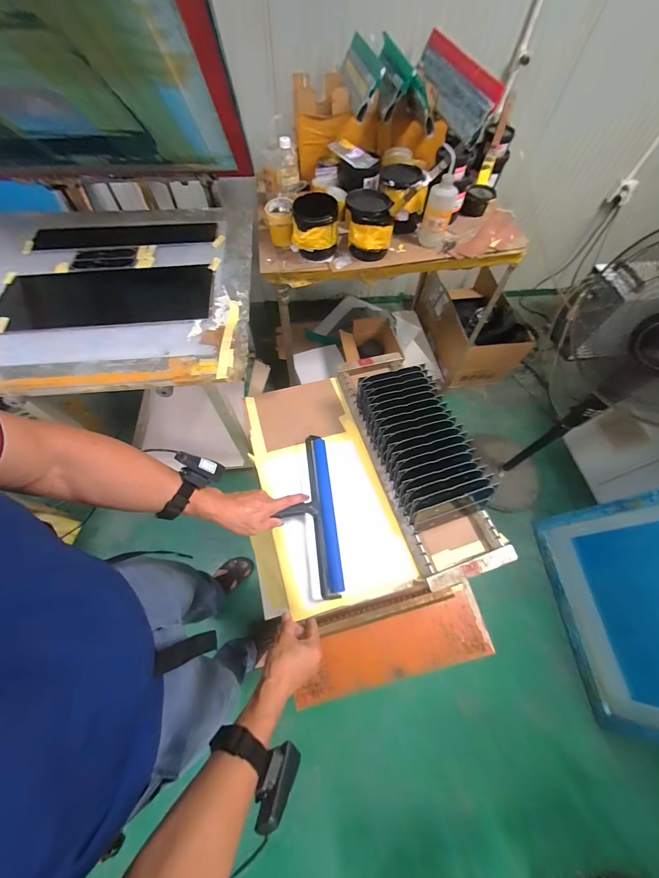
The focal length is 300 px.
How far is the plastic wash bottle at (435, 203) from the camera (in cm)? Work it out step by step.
Edges: (454, 150), (425, 248)
Real size ≈ 28.8 cm
Size in pixels = √((454 - 425)² + (248 - 150)²) = 102 px
Depth = focal length · real size / size in pixels = 300 · 28.8 / 102 = 84.7 cm
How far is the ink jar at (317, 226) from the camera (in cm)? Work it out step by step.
Edges: (315, 190), (315, 261)
Real size ≈ 20.0 cm
Size in pixels = 261 - 190 = 71 px
Depth = focal length · real size / size in pixels = 300 · 20.0 / 71 = 84.5 cm
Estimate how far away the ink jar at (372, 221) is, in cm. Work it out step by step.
Edges: (367, 188), (372, 262)
Real size ≈ 20.8 cm
Size in pixels = √((372 - 367)² + (262 - 188)²) = 74 px
Depth = focal length · real size / size in pixels = 300 · 20.8 / 74 = 84.3 cm
